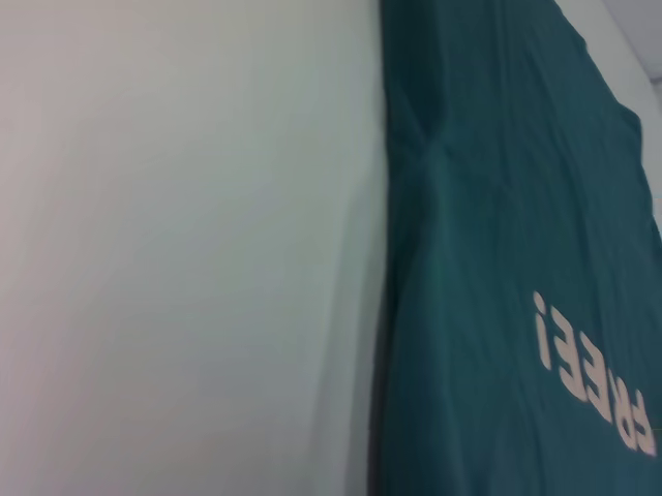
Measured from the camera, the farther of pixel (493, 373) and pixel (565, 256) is pixel (565, 256).
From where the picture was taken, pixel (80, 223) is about 153 millimetres away.
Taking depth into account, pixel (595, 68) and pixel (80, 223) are 719 millimetres apart.
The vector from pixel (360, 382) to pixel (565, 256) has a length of 266 millimetres.
